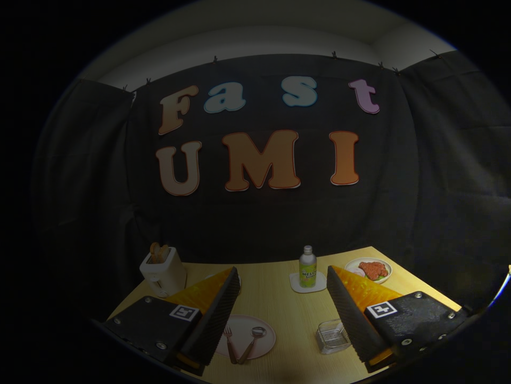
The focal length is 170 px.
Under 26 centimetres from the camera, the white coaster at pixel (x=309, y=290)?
nope
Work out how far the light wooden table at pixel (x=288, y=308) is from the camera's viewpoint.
40.1 centimetres
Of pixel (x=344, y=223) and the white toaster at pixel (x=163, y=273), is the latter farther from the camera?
nope
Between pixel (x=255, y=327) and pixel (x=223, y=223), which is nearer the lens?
pixel (x=255, y=327)
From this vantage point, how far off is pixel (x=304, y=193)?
76.9 centimetres
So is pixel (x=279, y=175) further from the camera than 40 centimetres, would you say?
yep
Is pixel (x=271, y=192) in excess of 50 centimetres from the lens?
yep
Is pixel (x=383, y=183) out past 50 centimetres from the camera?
yep
